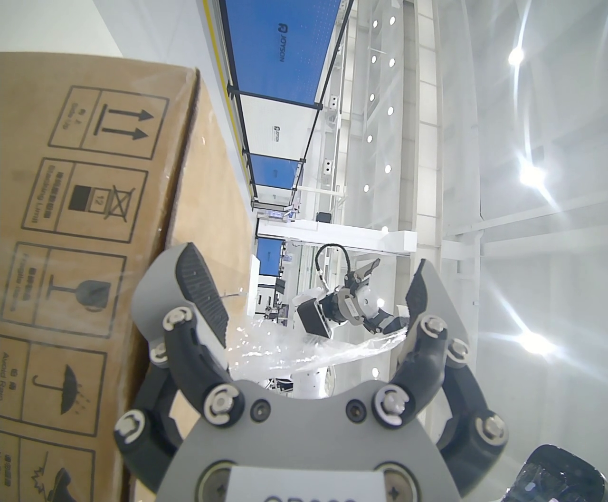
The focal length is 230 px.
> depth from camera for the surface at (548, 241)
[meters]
3.286 meters
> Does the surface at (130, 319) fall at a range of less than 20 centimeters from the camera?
yes
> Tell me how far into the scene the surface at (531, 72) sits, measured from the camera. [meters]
3.424 meters
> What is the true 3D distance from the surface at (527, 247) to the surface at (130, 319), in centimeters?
508.8 centimeters
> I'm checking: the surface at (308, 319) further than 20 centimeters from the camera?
yes
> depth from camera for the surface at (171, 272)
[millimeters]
90 millimeters
